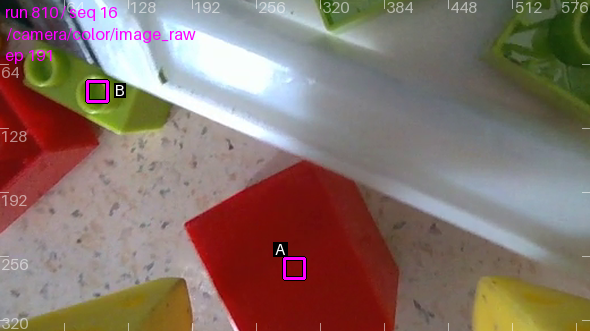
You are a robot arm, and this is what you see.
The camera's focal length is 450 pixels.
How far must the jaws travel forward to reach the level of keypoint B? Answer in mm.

about 34 millimetres

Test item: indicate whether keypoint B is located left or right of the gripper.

left

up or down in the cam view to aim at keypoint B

up

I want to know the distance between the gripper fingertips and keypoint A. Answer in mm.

about 11 millimetres

